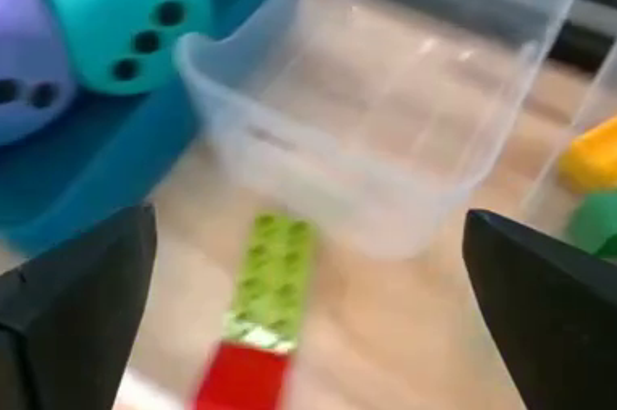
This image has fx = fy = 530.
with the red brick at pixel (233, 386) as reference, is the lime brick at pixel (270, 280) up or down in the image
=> Up
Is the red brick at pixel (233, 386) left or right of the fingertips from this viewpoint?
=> Left
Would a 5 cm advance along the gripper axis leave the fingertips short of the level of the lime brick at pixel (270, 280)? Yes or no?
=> Yes
